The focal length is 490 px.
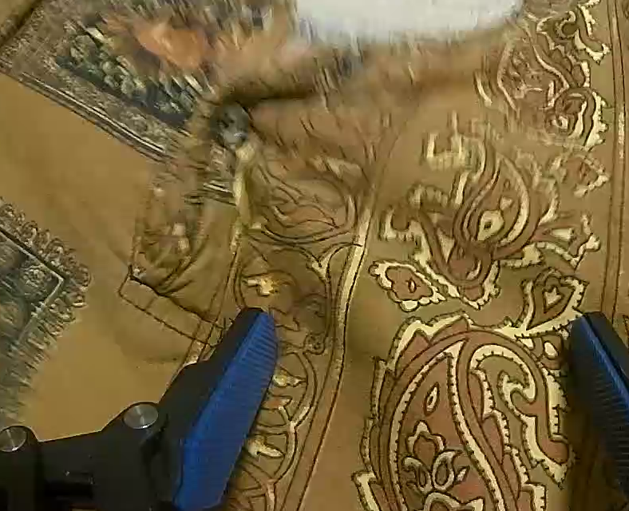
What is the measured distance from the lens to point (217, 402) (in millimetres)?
86

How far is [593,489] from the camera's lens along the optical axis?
0.270ft

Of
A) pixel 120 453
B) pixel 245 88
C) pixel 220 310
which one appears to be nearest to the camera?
pixel 120 453

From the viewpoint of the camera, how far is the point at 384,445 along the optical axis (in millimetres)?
99

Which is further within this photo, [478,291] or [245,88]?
[245,88]

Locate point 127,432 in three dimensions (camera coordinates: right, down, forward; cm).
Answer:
(-3.3, 3.1, 7.7)

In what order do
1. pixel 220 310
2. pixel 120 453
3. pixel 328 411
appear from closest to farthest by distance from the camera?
pixel 120 453, pixel 328 411, pixel 220 310

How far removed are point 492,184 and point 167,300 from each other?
93 mm

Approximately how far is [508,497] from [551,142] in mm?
98

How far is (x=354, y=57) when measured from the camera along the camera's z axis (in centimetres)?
16.0

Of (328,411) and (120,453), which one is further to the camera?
(328,411)

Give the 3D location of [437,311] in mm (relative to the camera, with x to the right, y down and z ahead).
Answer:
(28, 13, 109)

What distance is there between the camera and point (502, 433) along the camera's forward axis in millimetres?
92

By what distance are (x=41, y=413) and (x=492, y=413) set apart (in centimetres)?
11.2

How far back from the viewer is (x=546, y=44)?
148 mm

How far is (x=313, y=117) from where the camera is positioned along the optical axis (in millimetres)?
147

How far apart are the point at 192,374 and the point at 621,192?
4.56 inches

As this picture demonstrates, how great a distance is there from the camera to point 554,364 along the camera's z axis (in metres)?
0.099

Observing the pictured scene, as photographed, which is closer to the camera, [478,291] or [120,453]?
[120,453]

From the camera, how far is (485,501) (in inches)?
3.39

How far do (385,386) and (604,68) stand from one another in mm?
125

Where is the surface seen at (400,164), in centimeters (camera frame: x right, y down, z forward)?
(2.3, -2.5, 13.1)

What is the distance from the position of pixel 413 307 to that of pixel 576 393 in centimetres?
4.2
